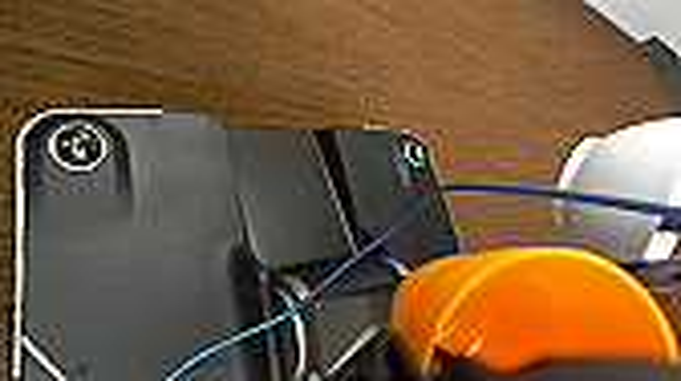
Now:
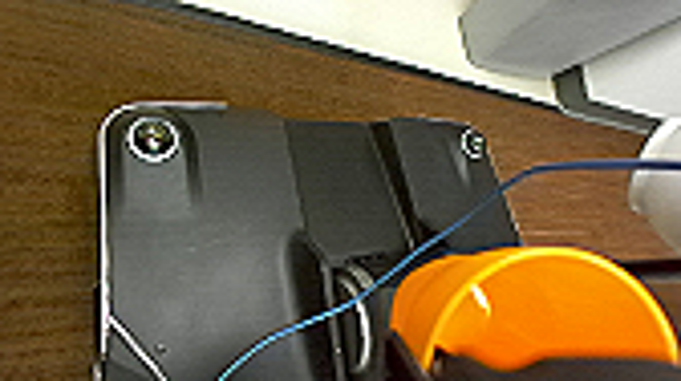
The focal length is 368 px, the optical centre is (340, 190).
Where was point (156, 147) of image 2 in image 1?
[81, 156]
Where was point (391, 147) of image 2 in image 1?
[335, 155]
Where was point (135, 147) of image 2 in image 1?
[58, 156]
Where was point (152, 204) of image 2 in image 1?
[75, 216]
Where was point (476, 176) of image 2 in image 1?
[418, 184]
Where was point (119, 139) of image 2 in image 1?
[40, 147]
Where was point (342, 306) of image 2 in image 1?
[277, 318]
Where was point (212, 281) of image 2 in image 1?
[143, 295]
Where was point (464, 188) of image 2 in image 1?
[406, 195]
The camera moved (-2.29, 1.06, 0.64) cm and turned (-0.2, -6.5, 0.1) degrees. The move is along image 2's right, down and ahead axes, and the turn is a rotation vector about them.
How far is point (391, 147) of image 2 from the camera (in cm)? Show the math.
In image 1: (335, 155)
Lens distortion: small
Corrected for the turn = (335, 155) rotated by (0.2, 6.5, -0.1) degrees = (377, 153)
Parallax in x = 377 - 391 = -14 px
Pixels from centre = 377 - 340 = 37 px
Depth = (focal length · move right - pixels from centre · move ahead) / parallax = (368 · (-2.29) - 37 · 0.64) / (-14) = (-842.72 - 23.68) / (-14) = -866.4 / (-14) = 61.9 cm
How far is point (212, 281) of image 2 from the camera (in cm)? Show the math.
In image 1: (143, 295)
Lens distortion: small
Corrected for the turn = (143, 295) rotated by (0.2, 6.5, -0.1) degrees = (194, 289)
Parallax in x = 194 - 212 = -18 px
Pixels from centre = 194 - 340 = -146 px
Depth = (focal length · move right - pixels from centre · move ahead) / parallax = (368 · (-2.29) - (-146) · 0.64) / (-18) = (-842.72 - (-93.44)) / (-18) = -749.28 / (-18) = 41.6 cm
